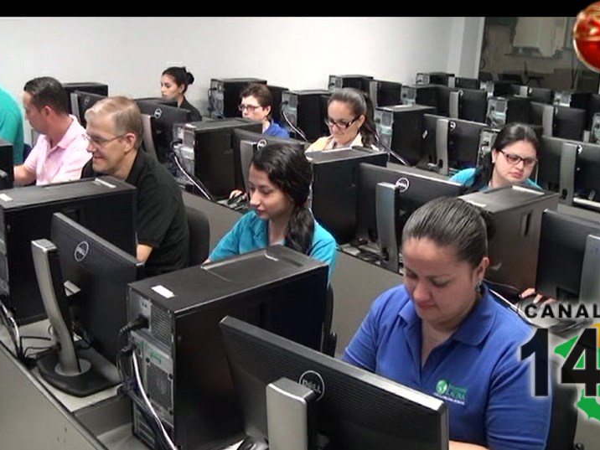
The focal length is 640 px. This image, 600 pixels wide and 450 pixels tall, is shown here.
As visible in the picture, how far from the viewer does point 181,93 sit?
5.11 meters

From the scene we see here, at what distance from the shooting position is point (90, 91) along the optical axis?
5.12m

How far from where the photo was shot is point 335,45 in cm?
723

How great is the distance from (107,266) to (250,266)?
33 centimetres

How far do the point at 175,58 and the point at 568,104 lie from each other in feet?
12.9

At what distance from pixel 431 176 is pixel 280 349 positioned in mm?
1651

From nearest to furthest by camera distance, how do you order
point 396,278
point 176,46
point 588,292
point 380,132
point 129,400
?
point 129,400 < point 588,292 < point 396,278 < point 380,132 < point 176,46

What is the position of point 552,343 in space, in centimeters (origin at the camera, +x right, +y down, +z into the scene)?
(64, 30, 161)

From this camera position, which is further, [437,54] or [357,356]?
[437,54]

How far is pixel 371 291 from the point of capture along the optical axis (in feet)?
8.21

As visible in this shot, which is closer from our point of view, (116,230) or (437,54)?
(116,230)

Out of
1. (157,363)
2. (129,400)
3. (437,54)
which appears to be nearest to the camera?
(157,363)

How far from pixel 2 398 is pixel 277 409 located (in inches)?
45.6

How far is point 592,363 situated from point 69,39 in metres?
4.90

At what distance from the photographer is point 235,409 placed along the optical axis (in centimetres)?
137

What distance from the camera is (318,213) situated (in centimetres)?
267

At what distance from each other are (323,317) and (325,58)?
6.05 m

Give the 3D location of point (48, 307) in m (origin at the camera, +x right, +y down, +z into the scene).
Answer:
(-0.60, 0.20, 1.54)

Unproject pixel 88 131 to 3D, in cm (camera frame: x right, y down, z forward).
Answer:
(-74, -33, 226)

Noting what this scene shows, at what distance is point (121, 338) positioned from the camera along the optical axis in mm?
1385

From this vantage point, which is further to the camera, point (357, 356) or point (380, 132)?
point (380, 132)

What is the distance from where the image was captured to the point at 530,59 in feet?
27.5

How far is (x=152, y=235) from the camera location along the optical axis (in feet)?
7.02
